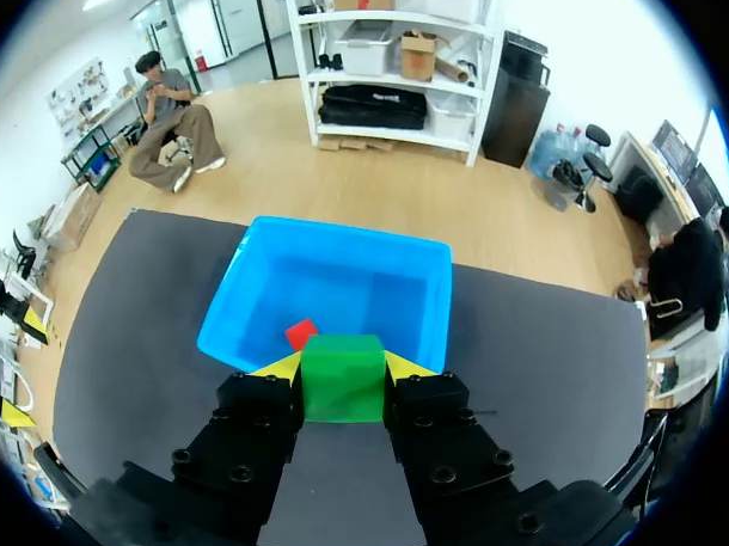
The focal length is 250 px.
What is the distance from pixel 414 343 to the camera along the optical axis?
10.81 inches

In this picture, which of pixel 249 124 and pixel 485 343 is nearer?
pixel 485 343

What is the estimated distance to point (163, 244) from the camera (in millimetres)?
351

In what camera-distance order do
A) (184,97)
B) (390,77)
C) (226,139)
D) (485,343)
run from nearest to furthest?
(485,343) → (390,77) → (184,97) → (226,139)

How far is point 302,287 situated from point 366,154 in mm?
1504

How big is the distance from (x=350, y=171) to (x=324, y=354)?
1.546 metres

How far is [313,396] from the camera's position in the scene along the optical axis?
0.093m

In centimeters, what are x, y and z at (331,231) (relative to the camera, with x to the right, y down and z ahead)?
(-3.5, -4.5, 26.7)

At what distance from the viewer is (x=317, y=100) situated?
144.2 centimetres

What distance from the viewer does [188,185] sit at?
152.1 centimetres

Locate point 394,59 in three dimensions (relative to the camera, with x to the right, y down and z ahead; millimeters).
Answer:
(193, -1204, 1044)

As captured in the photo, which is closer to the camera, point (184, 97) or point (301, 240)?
point (301, 240)

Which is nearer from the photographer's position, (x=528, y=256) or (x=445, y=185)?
(x=528, y=256)

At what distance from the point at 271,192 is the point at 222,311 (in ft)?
4.506

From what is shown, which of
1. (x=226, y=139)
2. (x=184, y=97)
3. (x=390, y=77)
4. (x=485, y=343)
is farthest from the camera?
(x=226, y=139)

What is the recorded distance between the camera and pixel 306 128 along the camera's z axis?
5.832ft

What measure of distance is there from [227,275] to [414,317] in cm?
21.4

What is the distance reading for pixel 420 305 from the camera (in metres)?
0.297

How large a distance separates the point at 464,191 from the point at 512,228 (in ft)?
1.195

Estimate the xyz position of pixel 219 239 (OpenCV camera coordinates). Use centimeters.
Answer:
(-23.2, -5.2, 35.6)

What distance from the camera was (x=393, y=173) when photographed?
1467 mm

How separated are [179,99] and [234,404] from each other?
7.234 ft

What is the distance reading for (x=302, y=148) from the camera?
1.634 m
